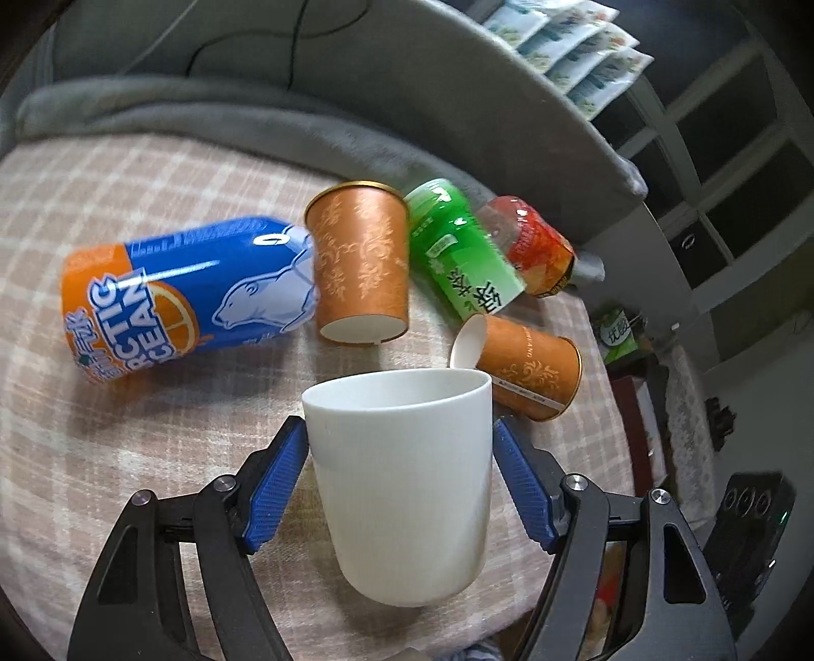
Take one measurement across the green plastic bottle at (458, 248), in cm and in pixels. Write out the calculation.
Real span ≈ 5.6 cm
Edges: (428, 270), (485, 230)
Span in pixels = √((485 - 428)² + (270 - 230)²) = 70 px
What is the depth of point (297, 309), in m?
0.139
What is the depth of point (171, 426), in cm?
12.0
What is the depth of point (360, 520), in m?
0.091
